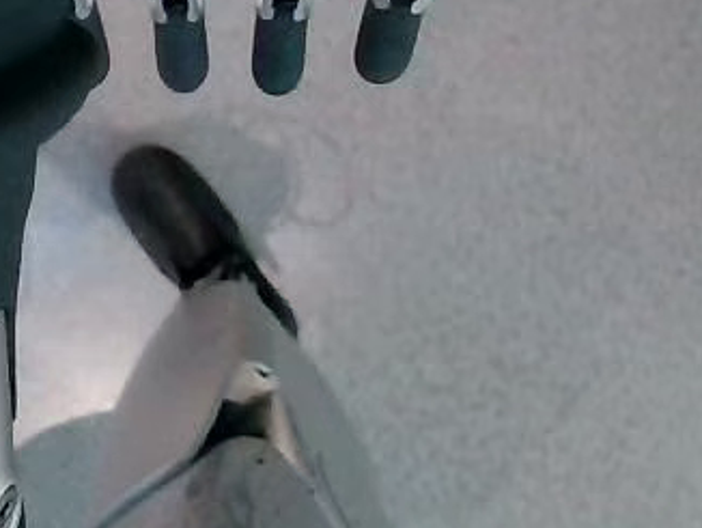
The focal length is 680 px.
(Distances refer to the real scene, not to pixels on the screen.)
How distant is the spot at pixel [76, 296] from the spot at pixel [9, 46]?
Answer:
492 millimetres
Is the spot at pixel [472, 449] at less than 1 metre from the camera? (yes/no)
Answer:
yes
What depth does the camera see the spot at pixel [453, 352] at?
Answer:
556 millimetres
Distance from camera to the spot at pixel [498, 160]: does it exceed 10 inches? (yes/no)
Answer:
yes
